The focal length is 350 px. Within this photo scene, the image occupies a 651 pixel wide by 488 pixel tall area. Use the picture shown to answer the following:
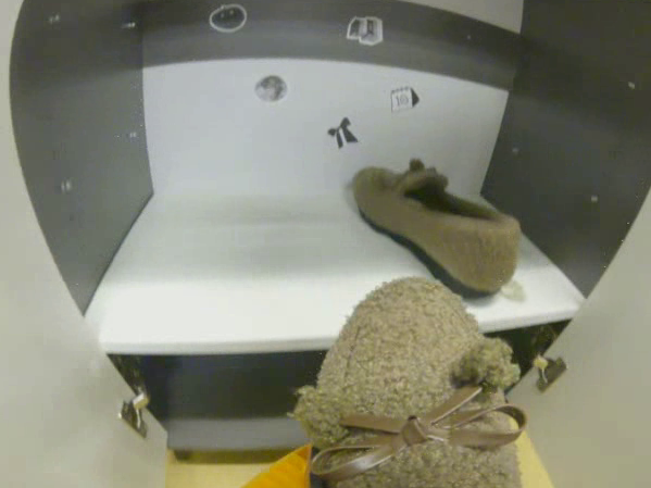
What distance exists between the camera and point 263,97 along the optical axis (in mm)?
406

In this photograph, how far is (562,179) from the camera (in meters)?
0.366

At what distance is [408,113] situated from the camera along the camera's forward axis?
43.8 cm

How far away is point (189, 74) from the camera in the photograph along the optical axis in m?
0.370

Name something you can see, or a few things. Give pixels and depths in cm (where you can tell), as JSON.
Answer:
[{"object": "matching tan shoe", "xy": [440, 228], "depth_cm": 31.9}, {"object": "open shoe cabinet", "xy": [322, 295]}, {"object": "brown bow", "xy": [417, 432]}]

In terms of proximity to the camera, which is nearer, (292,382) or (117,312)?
(117,312)

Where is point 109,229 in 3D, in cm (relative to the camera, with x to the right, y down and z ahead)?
(-22.8, -2.2, 31.6)

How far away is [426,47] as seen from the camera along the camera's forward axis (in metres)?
0.379

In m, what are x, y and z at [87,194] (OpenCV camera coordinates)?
(-0.217, -0.058, 0.262)

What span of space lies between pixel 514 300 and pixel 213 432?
1.495ft

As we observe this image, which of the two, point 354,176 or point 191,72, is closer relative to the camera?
point 191,72

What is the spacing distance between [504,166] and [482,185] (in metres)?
0.061

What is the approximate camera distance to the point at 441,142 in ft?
1.535

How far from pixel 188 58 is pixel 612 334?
691mm

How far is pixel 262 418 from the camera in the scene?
45.2 centimetres

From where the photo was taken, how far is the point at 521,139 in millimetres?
426

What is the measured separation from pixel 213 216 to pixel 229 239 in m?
0.060

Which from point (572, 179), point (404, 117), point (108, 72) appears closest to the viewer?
point (108, 72)
